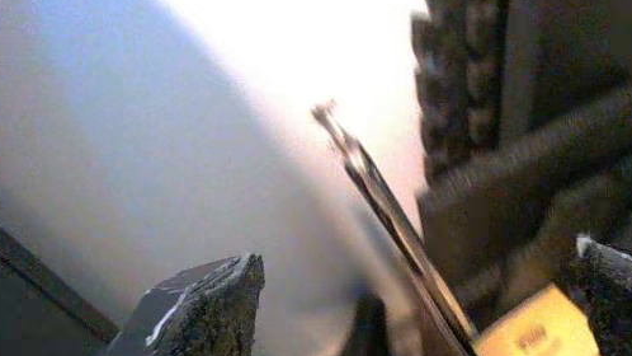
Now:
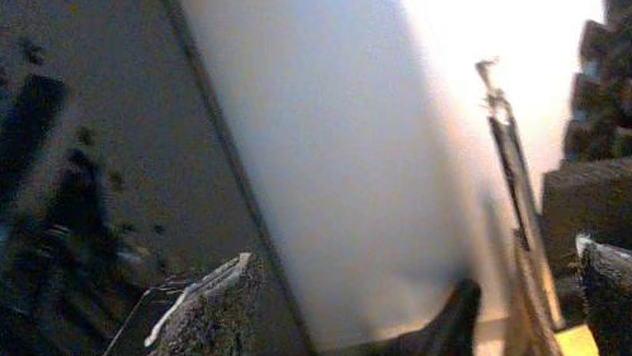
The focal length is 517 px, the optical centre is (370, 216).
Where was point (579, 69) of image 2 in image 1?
[416, 62]
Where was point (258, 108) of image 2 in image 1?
[70, 204]
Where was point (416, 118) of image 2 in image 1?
[263, 160]
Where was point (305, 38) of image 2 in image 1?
[100, 113]
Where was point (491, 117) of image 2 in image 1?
[346, 165]
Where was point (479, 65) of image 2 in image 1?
[316, 115]
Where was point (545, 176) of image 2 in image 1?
[417, 200]
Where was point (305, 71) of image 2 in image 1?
[114, 149]
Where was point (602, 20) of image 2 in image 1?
[427, 13]
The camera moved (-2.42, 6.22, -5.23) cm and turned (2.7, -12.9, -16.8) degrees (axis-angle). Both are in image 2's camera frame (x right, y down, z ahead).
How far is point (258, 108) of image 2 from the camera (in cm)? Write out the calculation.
In image 1: (70, 204)
Lens distortion: small
With the camera's turn undone = (70, 204) rotated by (-2.7, 12.9, 16.8) degrees = (220, 166)
Shift in y = 166 - 108 = 58 px
Pixels from centre = 166 - 216 = -50 px
Depth = (focal length · move down - pixels from centre · move ahead) / shift = (517 · 6.22 - (-50) · (-5.23)) / 58 = (3215.74 - 261.5) / 58 = 2954.24 / 58 = 50.9 cm
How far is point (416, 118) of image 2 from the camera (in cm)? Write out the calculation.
In image 1: (263, 160)
Lens distortion: small
With the camera's turn undone = (263, 160) rotated by (-2.7, 12.9, 16.8) degrees = (396, 174)
Shift in y = 174 - 118 = 56 px
Pixels from centre = 174 - 216 = -42 px
Depth = (focal length · move down - pixels from centre · move ahead) / shift = (517 · 6.22 - (-42) · (-5.23)) / 56 = (3215.74 - 219.66) / 56 = 2996.08 / 56 = 53.5 cm
